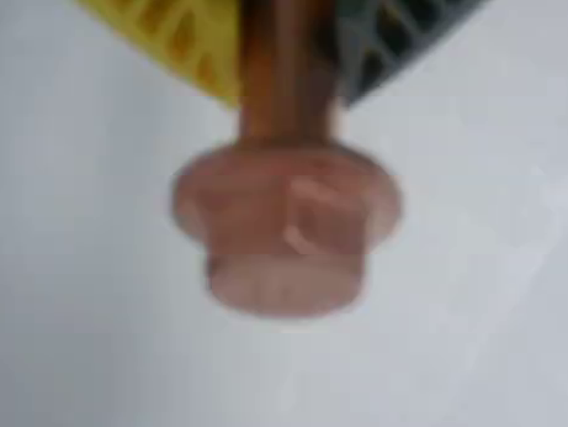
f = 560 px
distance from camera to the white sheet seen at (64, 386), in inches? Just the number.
7.8
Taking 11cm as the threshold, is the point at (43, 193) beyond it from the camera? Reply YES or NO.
YES.
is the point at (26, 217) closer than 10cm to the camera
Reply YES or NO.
NO.
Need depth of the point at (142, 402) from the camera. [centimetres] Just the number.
20.0
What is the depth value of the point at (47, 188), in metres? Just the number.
0.181
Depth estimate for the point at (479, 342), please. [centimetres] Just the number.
19.6
